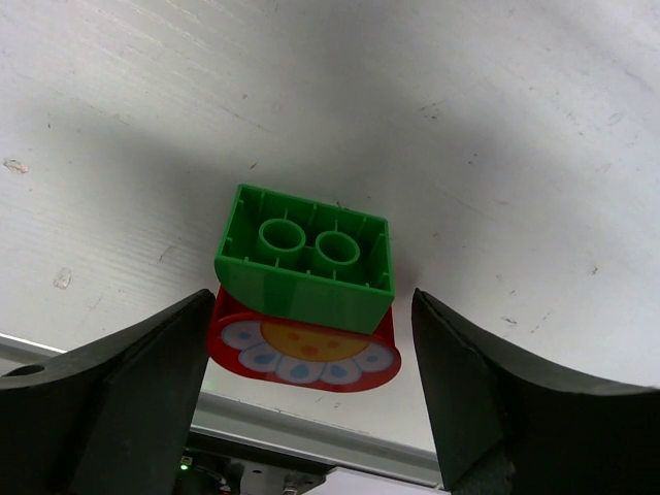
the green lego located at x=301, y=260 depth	11.0 centimeters.
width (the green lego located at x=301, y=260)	4.6 centimeters.
